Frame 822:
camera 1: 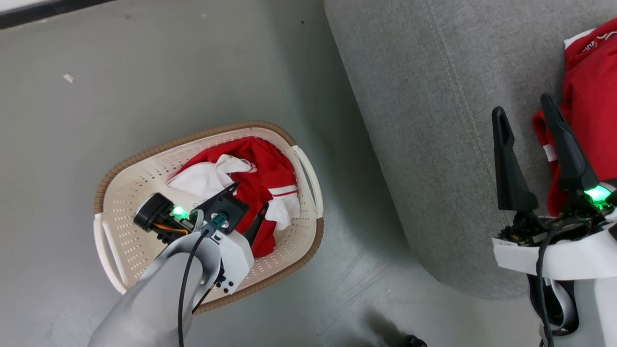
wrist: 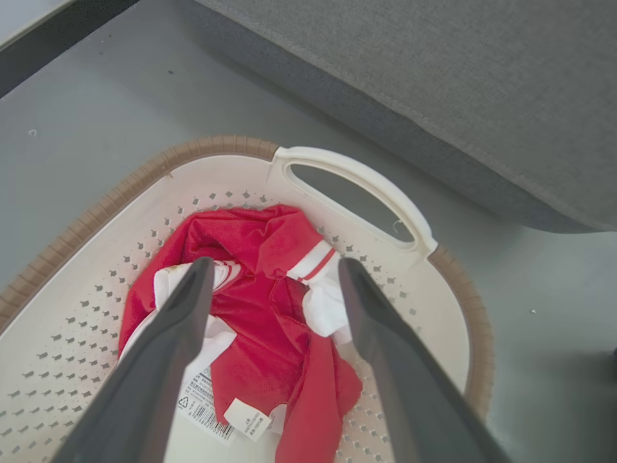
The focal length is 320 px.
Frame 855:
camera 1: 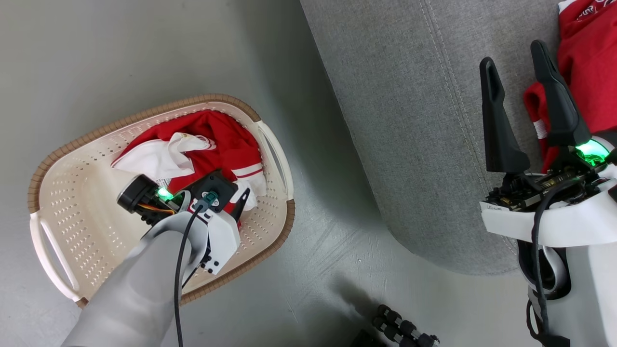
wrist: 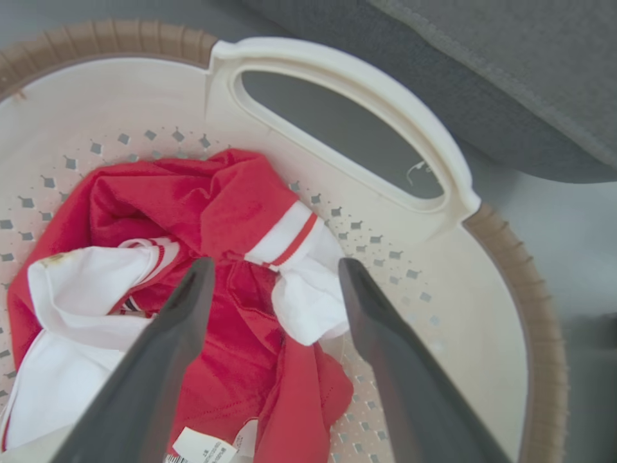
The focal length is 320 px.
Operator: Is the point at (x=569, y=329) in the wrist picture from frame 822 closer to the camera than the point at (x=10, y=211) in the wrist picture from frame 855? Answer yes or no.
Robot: no
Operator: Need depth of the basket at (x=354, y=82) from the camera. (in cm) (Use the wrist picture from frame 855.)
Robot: around 10.5 centimetres
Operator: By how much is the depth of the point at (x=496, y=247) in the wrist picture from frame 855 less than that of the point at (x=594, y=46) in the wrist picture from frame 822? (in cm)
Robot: 5.8 centimetres
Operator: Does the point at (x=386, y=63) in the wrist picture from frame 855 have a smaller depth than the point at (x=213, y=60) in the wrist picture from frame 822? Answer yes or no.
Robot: yes
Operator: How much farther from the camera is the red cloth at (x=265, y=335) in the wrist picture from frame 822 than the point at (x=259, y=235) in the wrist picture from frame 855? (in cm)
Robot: 13.5 centimetres
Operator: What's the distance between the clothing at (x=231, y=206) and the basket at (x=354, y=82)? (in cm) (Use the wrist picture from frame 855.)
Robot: around 6.6 centimetres
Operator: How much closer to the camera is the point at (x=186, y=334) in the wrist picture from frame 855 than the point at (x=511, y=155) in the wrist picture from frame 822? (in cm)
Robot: 18.3 centimetres
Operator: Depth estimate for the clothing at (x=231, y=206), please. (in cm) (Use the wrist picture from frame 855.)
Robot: around 12.8 centimetres
